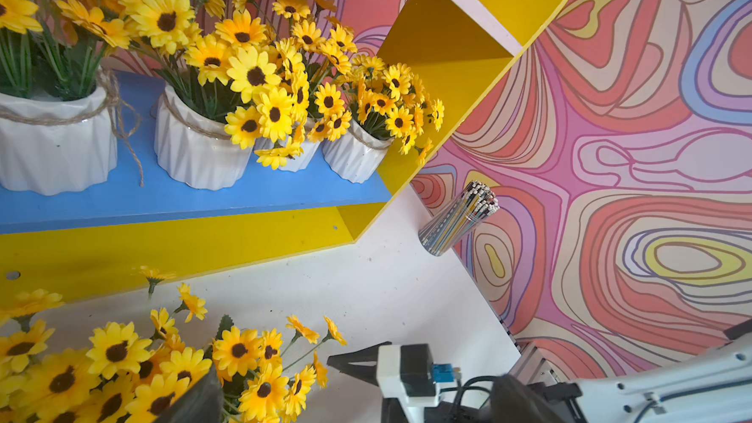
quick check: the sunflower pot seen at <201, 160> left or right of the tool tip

left

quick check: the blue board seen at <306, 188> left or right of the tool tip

left

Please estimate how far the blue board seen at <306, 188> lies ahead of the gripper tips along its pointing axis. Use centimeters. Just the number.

31.1

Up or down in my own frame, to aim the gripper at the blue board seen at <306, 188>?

down

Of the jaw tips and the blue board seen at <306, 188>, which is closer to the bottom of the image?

The jaw tips

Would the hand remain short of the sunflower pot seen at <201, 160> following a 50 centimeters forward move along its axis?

No

